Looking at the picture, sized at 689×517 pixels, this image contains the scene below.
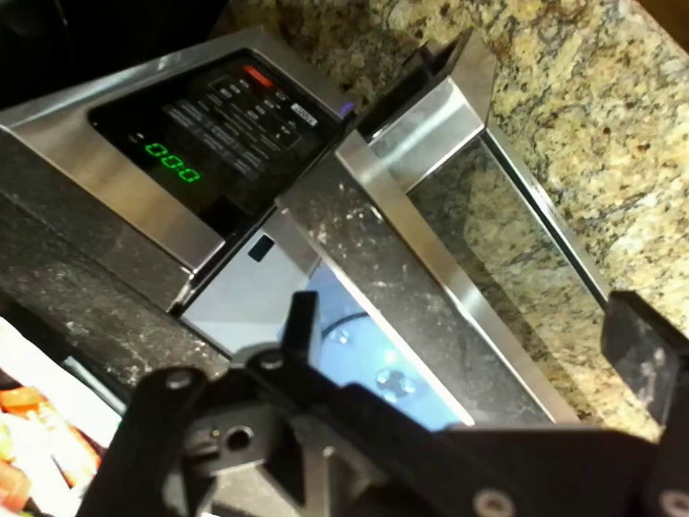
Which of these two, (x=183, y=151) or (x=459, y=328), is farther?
(x=183, y=151)

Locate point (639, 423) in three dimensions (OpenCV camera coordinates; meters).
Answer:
(0.311, 0.174, 0.544)

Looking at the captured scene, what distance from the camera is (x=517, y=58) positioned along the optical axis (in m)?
0.405

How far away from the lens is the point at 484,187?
0.463 meters

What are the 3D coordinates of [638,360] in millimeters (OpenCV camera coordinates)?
(79, 28, 138)

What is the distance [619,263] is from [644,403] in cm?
37.3

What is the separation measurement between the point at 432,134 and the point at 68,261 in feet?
0.529

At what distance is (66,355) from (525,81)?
36.7 cm

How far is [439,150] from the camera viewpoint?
211 millimetres

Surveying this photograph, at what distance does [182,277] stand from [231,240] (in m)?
0.036

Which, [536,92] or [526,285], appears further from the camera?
[526,285]

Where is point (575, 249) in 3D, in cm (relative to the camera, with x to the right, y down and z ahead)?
(20.2, -0.8, 45.3)

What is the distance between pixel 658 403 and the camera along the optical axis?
0.130 meters

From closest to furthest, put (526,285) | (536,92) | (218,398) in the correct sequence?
1. (218,398)
2. (536,92)
3. (526,285)

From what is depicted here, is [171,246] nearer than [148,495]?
No

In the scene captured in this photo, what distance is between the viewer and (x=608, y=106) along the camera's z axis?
405 mm

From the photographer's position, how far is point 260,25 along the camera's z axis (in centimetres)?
41.2

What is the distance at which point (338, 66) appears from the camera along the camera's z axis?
0.446 m

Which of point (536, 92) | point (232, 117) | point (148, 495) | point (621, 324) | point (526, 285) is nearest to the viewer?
point (148, 495)

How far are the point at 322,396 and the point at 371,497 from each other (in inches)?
0.84

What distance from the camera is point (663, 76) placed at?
38.4cm

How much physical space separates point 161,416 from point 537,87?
0.401 metres

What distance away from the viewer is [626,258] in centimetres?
46.2
